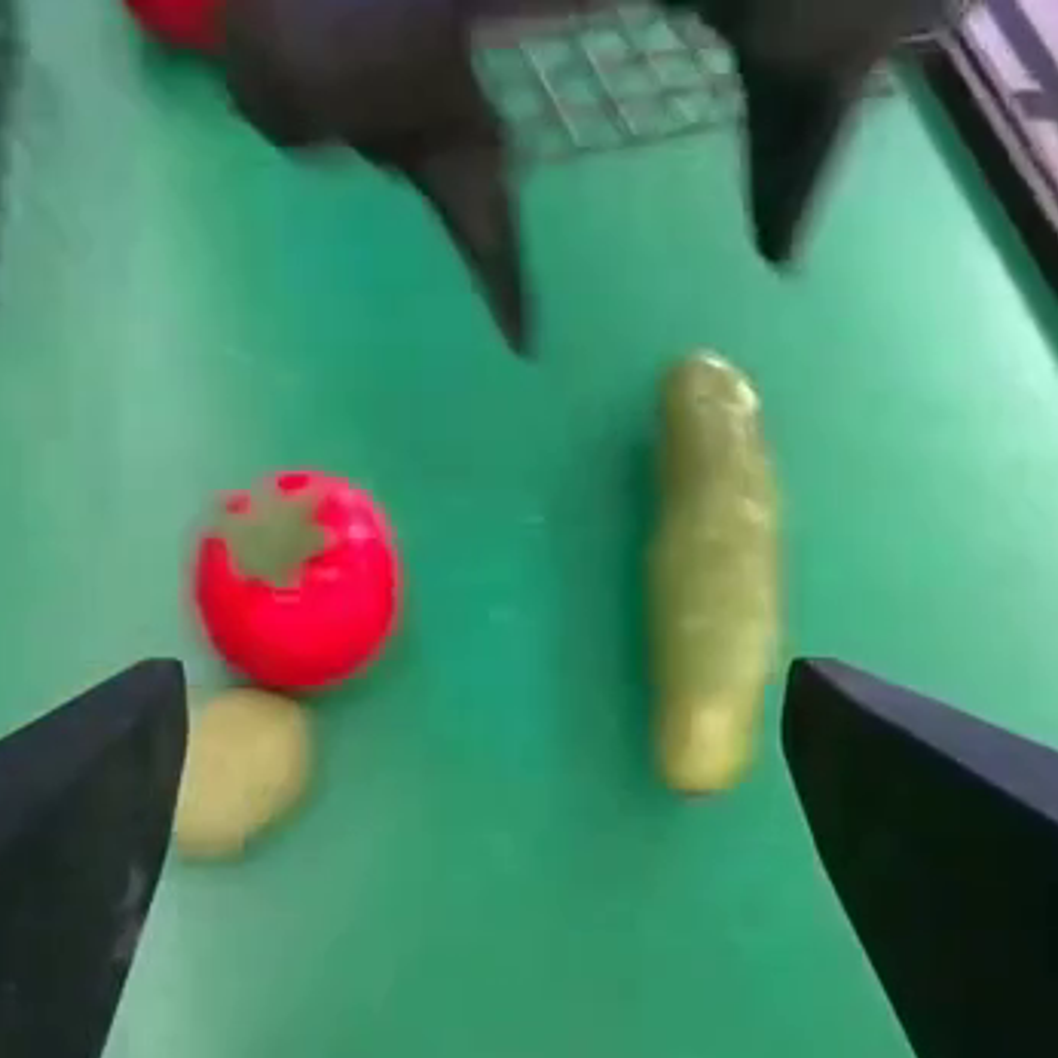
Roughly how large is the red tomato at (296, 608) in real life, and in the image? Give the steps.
Physical size ≈ 7.0 cm
Edge pixels: (296, 472), (296, 689)
Apparent size = 689 − 472 = 217 px
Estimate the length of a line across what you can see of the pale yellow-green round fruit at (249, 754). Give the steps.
Physical size ≈ 5.0 cm
Edge pixels: (231, 859), (260, 693)
Apparent size = √((260 − 231)² + (859 − 693)²) = 169 px
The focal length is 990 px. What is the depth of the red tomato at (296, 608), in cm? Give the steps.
Distance from the camera = focal length × physical size / apparent size = 990 × 7.0 / 217 = 31.9 cm
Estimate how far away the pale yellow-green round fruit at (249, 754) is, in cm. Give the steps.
Distance from the camera = focal length × physical size / apparent size = 990 × 5.0 / 169 = 29.3 cm
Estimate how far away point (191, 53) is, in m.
0.492
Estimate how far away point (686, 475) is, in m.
0.349
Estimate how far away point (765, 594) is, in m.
0.328
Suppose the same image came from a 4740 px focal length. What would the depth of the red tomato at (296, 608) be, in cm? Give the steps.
Distance from the camera = focal length × physical size / apparent size = 4740 × 7.0 / 217 = 152.9 cm
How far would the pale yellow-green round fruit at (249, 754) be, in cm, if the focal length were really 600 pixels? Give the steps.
Distance from the camera = focal length × physical size / apparent size = 600 × 5.0 / 169 = 17.8 cm
